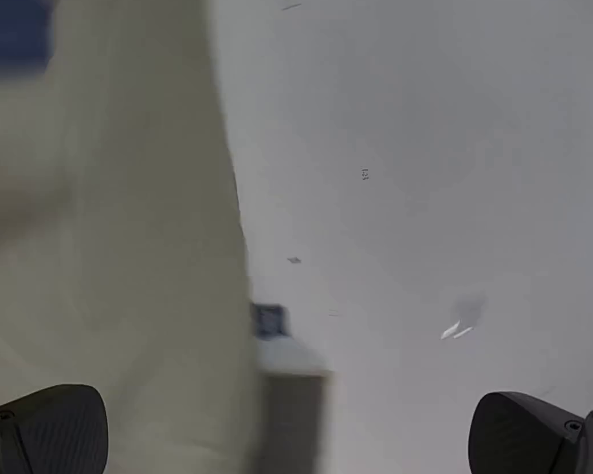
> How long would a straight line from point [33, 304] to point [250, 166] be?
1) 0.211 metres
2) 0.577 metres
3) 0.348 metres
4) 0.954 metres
4
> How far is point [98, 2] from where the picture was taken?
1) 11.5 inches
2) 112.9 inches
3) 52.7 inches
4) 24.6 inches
1
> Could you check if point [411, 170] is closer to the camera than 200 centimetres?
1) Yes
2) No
1
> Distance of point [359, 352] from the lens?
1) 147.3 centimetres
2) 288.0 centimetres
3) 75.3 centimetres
1
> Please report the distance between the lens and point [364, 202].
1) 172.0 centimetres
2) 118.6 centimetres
2
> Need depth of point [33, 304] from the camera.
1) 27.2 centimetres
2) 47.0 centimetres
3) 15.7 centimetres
1
